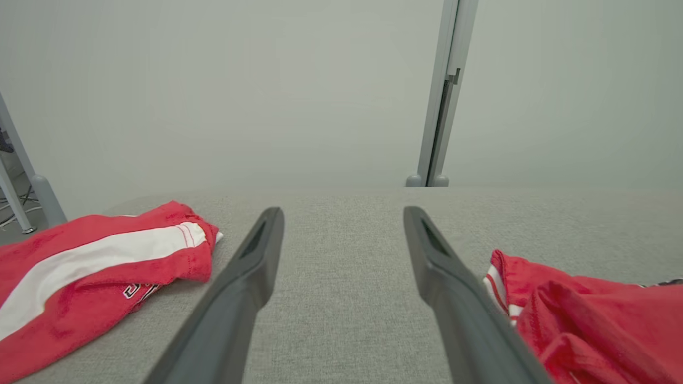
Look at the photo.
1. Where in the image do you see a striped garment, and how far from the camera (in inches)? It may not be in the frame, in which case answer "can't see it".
column 73, row 274, 9.3 inches
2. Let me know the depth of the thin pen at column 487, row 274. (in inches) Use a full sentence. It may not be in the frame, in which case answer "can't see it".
can't see it
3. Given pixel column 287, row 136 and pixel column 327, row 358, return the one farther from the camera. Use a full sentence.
Measured from the camera, the farther of pixel column 287, row 136 and pixel column 327, row 358 is pixel column 287, row 136.
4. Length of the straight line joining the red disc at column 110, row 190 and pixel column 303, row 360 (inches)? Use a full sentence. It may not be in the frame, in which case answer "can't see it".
can't see it
